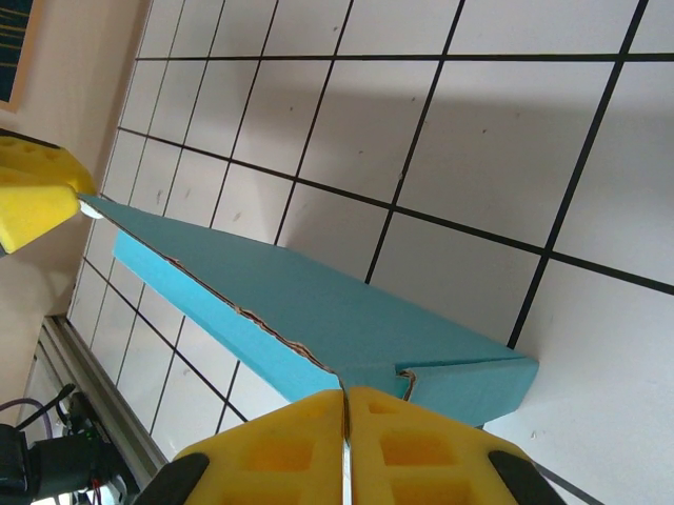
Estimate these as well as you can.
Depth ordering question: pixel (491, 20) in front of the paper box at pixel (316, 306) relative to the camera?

no

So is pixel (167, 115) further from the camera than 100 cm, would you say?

no

